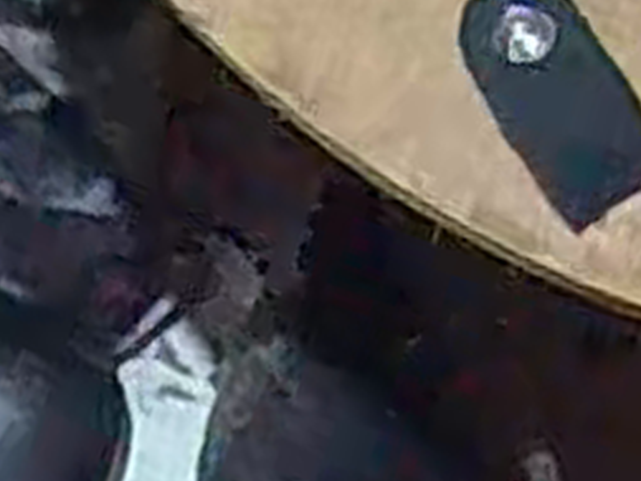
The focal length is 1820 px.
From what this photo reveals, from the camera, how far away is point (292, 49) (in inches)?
15.75

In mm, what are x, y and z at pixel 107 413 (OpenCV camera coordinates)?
(-80, 66, 695)

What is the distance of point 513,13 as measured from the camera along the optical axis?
1.286ft

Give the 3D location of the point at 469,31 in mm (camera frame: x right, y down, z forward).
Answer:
(32, -45, 395)

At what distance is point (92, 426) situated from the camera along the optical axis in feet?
2.27

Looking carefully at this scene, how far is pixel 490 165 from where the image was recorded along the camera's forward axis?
1.272ft

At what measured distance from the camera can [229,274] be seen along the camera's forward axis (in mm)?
730

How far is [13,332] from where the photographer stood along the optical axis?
2.212 feet

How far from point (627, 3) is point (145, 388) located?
370 millimetres

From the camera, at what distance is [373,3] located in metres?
0.40

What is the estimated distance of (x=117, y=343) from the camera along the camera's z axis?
0.70m

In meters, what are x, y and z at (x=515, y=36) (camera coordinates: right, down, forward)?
(0.042, -0.044, 0.390)

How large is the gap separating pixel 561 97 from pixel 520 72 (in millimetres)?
10

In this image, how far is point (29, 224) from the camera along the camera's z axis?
0.66 m
